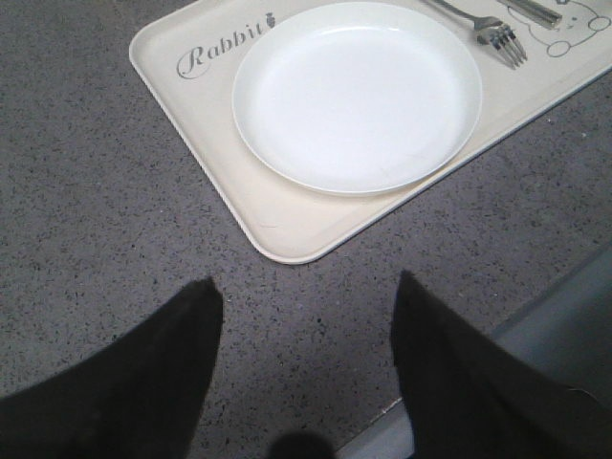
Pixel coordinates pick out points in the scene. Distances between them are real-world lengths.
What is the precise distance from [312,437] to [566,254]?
0.193 meters

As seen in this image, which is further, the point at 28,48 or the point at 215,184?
the point at 28,48

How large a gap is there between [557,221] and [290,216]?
177 mm

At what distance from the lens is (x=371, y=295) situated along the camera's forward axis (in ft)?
0.972

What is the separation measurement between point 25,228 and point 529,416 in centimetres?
35.8

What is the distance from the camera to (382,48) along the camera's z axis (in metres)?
0.388

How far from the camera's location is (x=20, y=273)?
12.67 inches

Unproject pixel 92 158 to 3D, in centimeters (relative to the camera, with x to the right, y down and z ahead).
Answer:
(-16.5, -3.9, 36.3)

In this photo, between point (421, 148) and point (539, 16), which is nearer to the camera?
point (421, 148)

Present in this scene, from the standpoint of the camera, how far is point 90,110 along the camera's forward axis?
1.271 feet

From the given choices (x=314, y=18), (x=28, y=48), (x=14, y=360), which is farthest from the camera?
(x=28, y=48)

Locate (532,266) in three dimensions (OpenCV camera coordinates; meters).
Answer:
(0.142, 0.037, 0.298)

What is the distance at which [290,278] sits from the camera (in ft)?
0.999

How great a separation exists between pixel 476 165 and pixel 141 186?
244mm

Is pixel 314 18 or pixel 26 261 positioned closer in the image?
pixel 26 261

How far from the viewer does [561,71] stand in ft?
1.203

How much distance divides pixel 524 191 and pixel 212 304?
0.270m

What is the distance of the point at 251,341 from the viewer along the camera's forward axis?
0.944ft

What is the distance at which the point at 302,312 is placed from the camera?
29.4cm

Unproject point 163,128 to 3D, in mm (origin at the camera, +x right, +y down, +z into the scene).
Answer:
(-114, -63, 372)

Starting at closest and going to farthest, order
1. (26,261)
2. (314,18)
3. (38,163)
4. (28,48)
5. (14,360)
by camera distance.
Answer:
1. (14,360)
2. (26,261)
3. (38,163)
4. (314,18)
5. (28,48)

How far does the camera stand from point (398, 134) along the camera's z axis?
0.347 metres

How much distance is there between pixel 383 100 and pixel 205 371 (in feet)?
0.957
